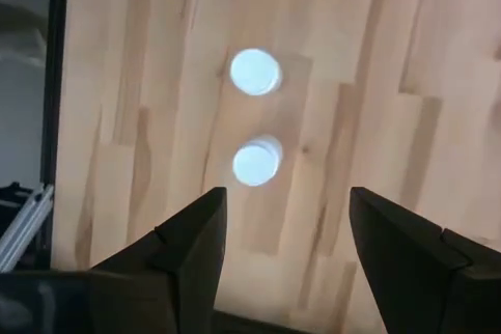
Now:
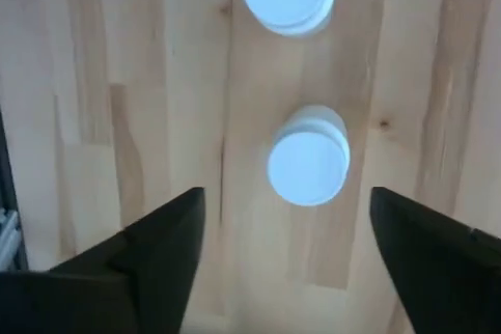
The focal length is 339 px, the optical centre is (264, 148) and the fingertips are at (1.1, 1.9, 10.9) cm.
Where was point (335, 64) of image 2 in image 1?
[280, 112]
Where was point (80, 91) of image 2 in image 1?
[118, 109]
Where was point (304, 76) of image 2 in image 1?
[262, 117]
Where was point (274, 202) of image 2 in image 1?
[236, 192]
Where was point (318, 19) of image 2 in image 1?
[270, 88]
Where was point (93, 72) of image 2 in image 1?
[130, 99]
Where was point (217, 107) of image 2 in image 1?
[207, 128]
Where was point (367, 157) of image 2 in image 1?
[295, 169]
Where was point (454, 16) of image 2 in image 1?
[346, 94]
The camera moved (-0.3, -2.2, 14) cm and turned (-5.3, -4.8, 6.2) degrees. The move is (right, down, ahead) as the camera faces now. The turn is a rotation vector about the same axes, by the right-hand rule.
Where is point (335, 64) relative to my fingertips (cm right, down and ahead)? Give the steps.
Same point in image 1: (280, 112)
Lens distortion: small
Corrected for the turn = (280, 112) rotated by (5.3, 4.8, -6.2) degrees = (303, 76)
Disparity in x = 303 − 335 = -32 px
Pixels from centre = 303 − 264 = 39 px
Depth = (focal length × move right − pixels from centre × move ahead) ÷ disparity = (339 × (-0.3) − 39 × 14) ÷ (-32) = (-101.7 − 546) ÷ (-32) = -647.7 ÷ (-32) = 20.2 cm
Right of the camera = (x − centre x) × depth ÷ focal length = (335 − 264) × 20.2 ÷ 339 = 4.2 cm
Down from the camera = (y − centre y) × depth ÷ focal length = (64 − 148) × 20.2 ÷ 339 = -5.0 cm
Offset = (right, down, depth) − fingertips = (4.2, -5.0, 20.2) − (1.1, 1.9, 10.9) = (3.1, -6.9, 9.3) cm
Would closing now pinch that exact spot? no
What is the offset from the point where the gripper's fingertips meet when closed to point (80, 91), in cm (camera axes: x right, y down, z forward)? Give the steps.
Same point in image 1: (118, 109)
Lens distortion: small
Corrected for the turn = (118, 109) rotated by (5.3, 4.8, -6.2) degrees = (144, 93)
Disparity in x = 144 − 80 = 64 px
Pixels from centre = 144 − 264 = -120 px
Depth = (focal length × move right − pixels from centre × move ahead) ÷ disparity = (339 × (-0.3) − (-120) × 14) ÷ 64 = (-101.7 − (-1680)) ÷ 64 = 1578.3 ÷ 64 = 24.7 cm
Right of the camera = (x − centre x) × depth ÷ focal length = (80 − 264) × 24.7 ÷ 339 = -13.4 cm
Down from the camera = (y − centre y) × depth ÷ focal length = (91 − 148) × 24.7 ÷ 339 = -4.2 cm
Offset = (right, down, depth) − fingertips = (-13.4, -4.2, 24.7) − (1.1, 1.9, 10.9) = (-14.5, -6.1, 13.8) cm
Would closing now pinch that exact spot? no
